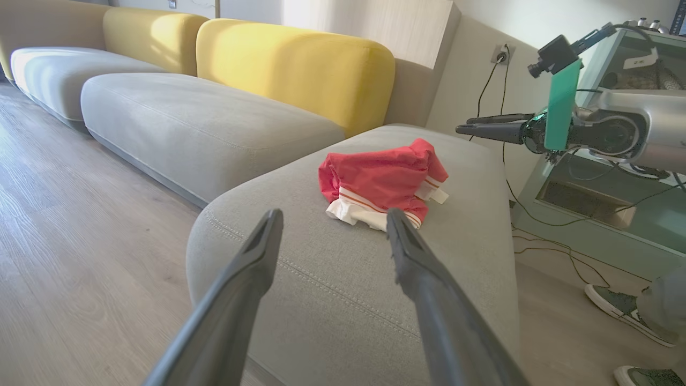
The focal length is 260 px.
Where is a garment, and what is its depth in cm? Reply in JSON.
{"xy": [375, 181], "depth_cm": 42.6}
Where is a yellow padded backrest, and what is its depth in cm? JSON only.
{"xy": [322, 71], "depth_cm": 109.4}
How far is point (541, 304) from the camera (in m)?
0.822
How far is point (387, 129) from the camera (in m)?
1.045
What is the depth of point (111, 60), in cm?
137.2
